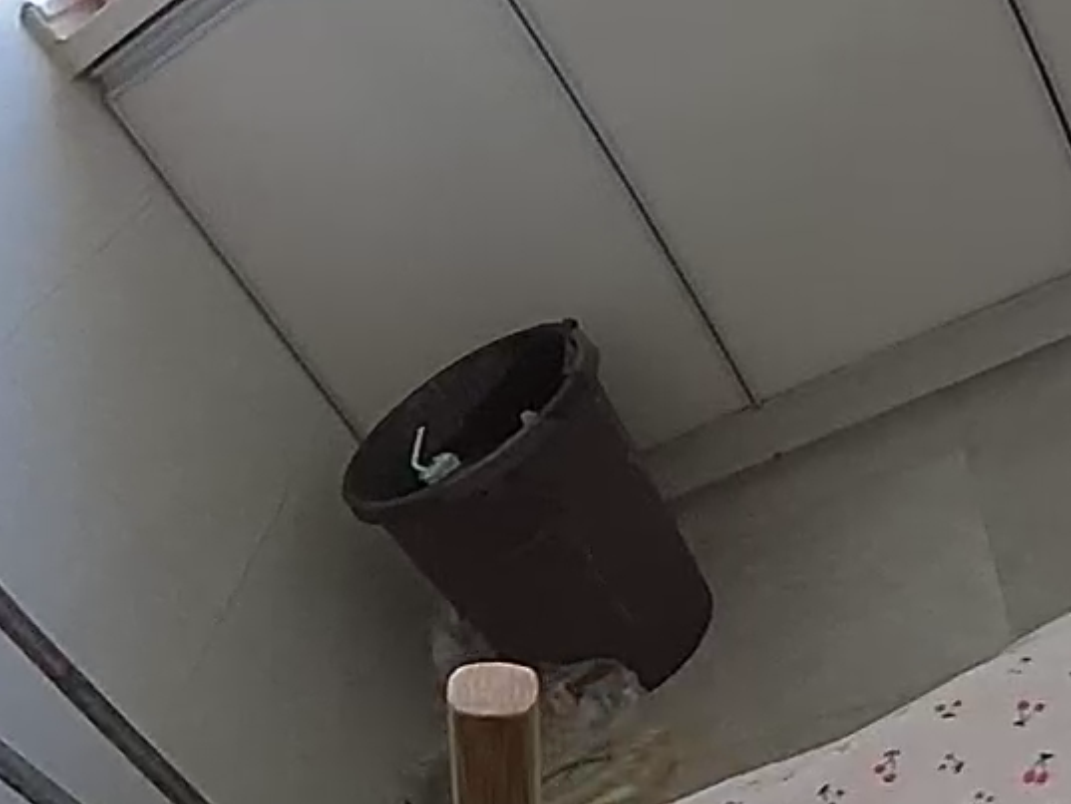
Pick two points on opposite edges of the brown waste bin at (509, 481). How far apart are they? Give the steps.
True size ≈ 21.1 cm
Edge pixels: (430, 581), (648, 478)
Size in the image = √((648 - 430)² + (581 - 478)²) = 241 px
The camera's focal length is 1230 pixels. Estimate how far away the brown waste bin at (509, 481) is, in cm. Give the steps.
Depth = focal length · true size / size in the image = 1230 · 21.1 / 241 = 107.7 cm
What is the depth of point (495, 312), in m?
1.20
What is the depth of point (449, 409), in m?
1.17
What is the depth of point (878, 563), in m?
1.08
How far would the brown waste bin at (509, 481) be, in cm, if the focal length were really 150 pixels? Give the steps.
Depth = focal length · true size / size in the image = 150 · 21.1 / 241 = 13.1 cm
